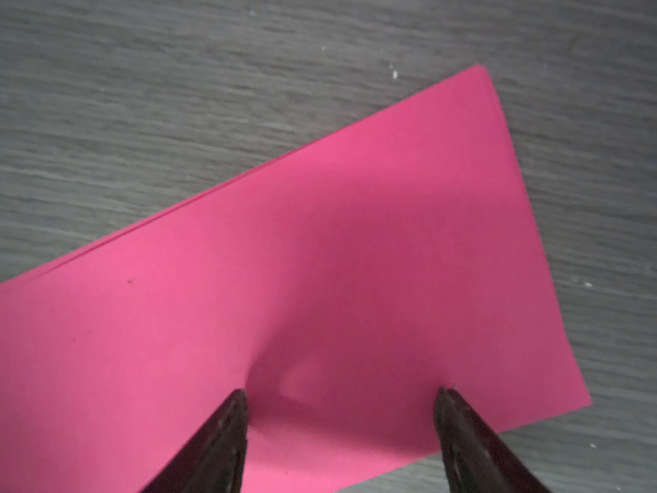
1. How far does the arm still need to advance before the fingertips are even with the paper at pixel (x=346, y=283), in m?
0.012 m
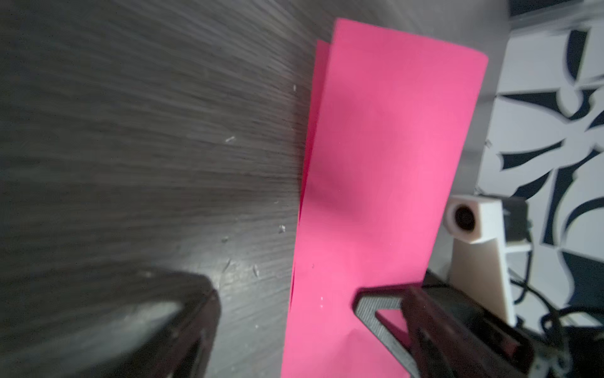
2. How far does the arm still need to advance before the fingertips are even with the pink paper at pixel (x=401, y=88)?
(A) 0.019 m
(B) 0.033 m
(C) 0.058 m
(C)
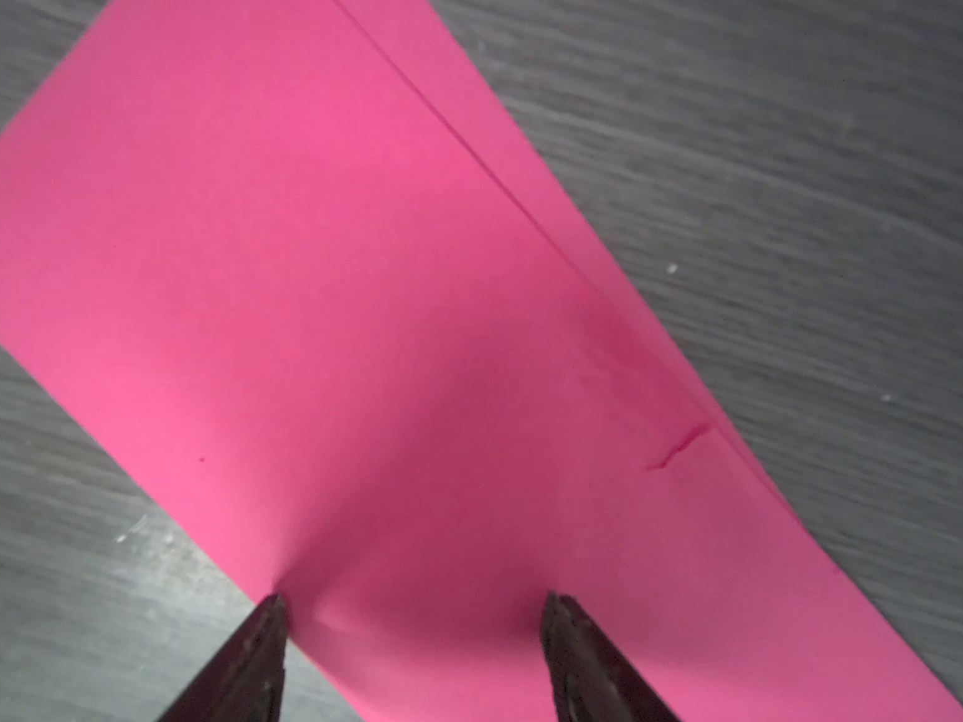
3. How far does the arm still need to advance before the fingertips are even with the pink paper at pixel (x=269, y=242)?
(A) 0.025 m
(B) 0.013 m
(A)
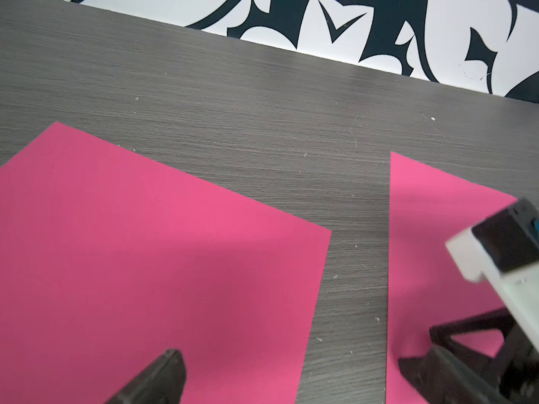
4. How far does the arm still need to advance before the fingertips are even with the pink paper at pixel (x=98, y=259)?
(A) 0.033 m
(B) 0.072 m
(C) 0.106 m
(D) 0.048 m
(C)
